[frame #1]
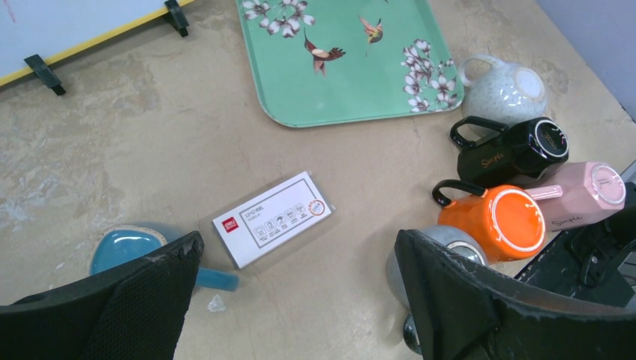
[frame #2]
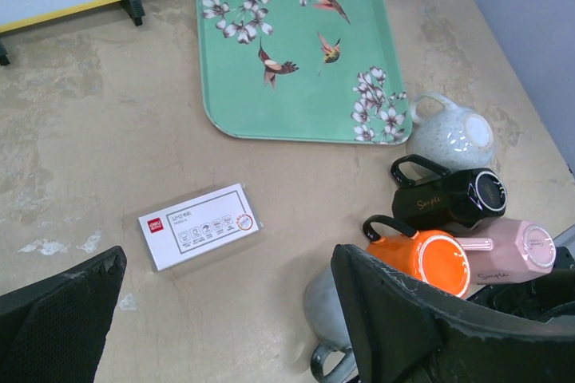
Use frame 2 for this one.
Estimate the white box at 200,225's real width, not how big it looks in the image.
0.054 m, roughly.
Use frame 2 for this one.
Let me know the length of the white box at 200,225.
About 0.109 m, I think.
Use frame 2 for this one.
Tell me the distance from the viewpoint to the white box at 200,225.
The camera is 0.343 m from the white box at 200,225.
